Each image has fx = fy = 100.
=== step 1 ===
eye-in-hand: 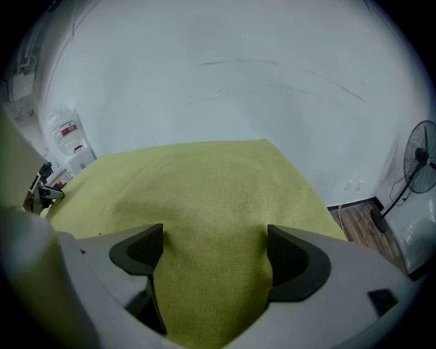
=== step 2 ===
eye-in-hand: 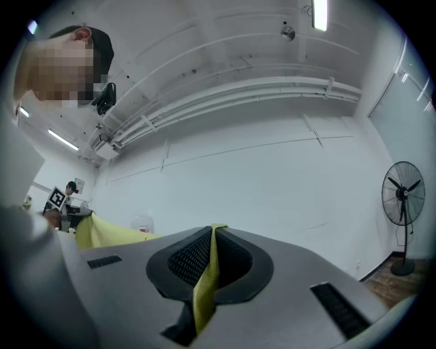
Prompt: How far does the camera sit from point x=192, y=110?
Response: 136.0 cm

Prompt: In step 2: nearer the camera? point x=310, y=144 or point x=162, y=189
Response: Point x=310, y=144

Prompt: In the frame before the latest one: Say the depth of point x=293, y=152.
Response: 48.6 cm

